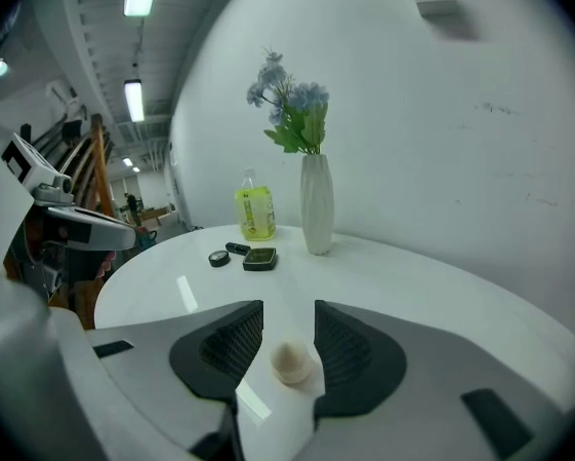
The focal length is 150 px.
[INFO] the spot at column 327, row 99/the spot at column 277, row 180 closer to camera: spot at column 327, row 99
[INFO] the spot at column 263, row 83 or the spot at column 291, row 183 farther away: spot at column 291, row 183
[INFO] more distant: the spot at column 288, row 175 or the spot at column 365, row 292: spot at column 288, row 175
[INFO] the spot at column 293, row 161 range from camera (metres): 0.499
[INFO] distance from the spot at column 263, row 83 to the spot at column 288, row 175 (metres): 0.368
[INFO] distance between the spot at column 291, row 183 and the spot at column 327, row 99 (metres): 0.325
